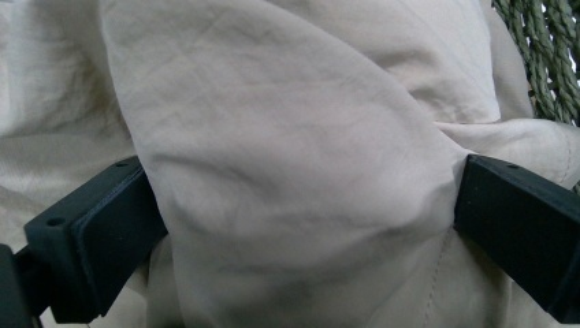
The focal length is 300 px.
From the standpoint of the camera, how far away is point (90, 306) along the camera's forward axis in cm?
6.3

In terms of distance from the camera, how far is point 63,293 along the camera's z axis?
0.200 ft

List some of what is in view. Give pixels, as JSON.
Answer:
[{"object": "beige cloth", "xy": [294, 170]}]
